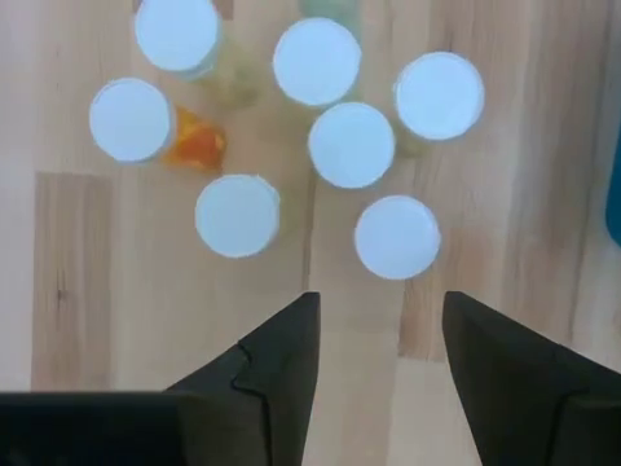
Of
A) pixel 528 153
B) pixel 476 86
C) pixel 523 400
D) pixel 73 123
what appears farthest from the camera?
pixel 73 123

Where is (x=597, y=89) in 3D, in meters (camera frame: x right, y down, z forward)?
(0.125, -0.063, 0.173)

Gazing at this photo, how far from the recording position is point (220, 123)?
0.644 ft

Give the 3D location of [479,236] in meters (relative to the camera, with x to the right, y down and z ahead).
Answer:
(0.076, 0.001, 0.184)

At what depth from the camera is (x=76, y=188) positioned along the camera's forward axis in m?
0.206

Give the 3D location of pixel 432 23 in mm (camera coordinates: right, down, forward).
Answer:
(54, -92, 181)

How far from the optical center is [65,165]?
0.206 metres

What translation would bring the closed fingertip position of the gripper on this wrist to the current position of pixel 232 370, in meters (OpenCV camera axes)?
(-0.032, 0.002, -0.042)

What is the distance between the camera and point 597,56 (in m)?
0.173

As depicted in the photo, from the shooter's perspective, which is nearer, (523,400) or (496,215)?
(523,400)

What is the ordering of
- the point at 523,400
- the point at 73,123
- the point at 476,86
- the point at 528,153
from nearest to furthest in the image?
the point at 523,400 < the point at 476,86 < the point at 528,153 < the point at 73,123

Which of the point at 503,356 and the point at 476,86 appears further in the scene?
the point at 476,86

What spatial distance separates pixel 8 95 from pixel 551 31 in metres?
0.249

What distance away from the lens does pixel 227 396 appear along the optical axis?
58 mm

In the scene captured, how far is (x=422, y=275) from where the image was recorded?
0.617ft

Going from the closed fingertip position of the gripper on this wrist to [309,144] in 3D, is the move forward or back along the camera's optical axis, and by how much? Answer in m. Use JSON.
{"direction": "forward", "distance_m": 0.022}

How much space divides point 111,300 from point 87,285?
1.4 centimetres

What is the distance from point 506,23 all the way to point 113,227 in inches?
7.90

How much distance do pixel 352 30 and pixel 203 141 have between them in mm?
80

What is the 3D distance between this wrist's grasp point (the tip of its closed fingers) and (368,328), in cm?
8.9

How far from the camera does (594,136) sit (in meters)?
0.175

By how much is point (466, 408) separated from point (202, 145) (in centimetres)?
14.2

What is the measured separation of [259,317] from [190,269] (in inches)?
1.54

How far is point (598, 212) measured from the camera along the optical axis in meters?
0.176

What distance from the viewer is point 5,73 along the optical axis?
207mm

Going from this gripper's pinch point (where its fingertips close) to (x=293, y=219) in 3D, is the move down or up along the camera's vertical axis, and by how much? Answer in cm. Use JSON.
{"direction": "up", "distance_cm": 2.5}
